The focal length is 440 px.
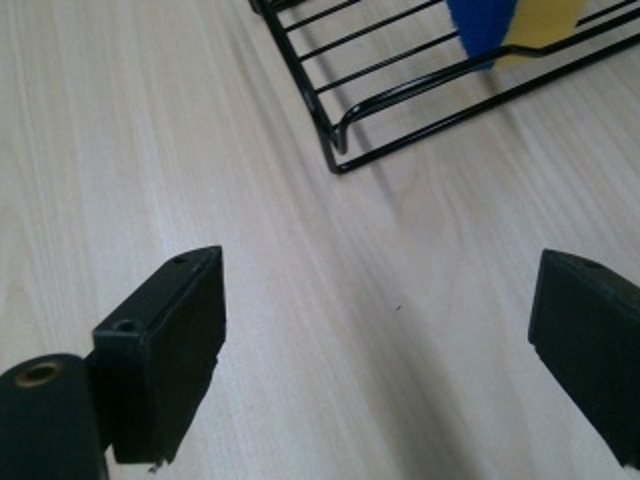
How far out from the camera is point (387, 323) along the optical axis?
16.4cm

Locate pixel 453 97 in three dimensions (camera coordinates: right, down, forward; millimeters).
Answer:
(60, -64, 193)

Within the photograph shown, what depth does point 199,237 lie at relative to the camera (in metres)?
0.191

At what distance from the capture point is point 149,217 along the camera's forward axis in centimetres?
19.9

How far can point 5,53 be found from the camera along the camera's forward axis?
0.255m

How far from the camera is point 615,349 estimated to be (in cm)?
7.2

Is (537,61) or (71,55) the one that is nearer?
(537,61)

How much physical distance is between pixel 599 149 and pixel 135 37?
0.785 ft

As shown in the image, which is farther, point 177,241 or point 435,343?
point 177,241

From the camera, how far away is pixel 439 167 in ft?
0.600

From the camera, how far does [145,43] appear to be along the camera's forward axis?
0.239m

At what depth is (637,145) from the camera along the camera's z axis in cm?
17.0

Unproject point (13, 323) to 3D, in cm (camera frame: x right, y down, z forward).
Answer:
(-13.4, 3.6, 19.2)

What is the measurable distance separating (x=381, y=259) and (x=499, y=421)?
0.234ft

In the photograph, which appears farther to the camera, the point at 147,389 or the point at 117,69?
the point at 117,69

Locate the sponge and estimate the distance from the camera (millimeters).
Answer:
(513, 21), 132 millimeters

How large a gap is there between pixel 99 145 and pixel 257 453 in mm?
164

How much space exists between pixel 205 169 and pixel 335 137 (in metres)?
0.075
